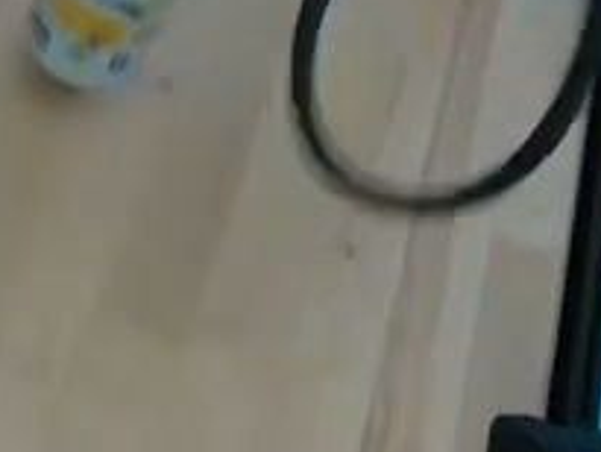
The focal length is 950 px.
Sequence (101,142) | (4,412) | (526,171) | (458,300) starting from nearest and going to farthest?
(4,412) < (101,142) < (458,300) < (526,171)

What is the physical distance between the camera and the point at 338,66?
1.744 feet

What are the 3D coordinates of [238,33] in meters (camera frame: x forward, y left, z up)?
(0.509, 0.034, 0.100)

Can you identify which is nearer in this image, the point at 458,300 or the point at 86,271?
the point at 86,271

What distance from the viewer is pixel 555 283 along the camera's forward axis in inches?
21.46

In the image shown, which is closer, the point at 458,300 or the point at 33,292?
the point at 33,292

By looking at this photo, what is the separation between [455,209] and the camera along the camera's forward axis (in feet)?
1.745

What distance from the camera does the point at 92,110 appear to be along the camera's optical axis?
0.449m

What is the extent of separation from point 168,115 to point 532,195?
0.701ft

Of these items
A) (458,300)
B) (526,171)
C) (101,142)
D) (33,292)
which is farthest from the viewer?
(526,171)

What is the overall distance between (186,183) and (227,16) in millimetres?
104

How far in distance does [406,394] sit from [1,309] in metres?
0.199

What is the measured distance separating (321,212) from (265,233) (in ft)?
0.114

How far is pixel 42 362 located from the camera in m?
0.390

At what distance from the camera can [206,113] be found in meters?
0.479

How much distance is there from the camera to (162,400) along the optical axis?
0.410 m

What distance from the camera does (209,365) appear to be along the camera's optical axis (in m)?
0.427

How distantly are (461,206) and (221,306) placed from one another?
0.158 metres

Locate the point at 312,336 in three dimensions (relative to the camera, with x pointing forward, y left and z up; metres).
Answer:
(0.459, -0.004, -0.052)

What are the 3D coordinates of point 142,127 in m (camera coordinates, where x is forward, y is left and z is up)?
(0.458, 0.077, 0.048)

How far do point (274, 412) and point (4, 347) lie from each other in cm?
12.6

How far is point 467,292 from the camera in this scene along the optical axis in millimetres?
514

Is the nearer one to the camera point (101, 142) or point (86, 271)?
point (86, 271)
